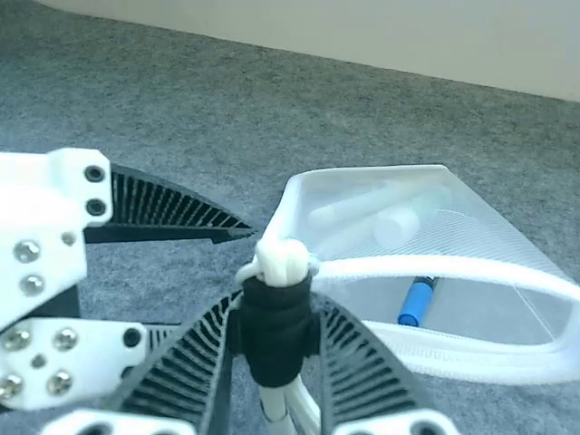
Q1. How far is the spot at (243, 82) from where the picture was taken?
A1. It's about 0.465 metres away.

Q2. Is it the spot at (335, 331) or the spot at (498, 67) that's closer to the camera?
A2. I'd say the spot at (335, 331).

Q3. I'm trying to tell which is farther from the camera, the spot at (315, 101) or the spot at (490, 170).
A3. That's the spot at (315, 101).

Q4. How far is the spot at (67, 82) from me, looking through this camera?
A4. Close to 0.469 metres.

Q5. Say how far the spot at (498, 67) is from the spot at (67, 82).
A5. Estimated: 0.479 metres.

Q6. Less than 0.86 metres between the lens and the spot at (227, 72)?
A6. Yes.

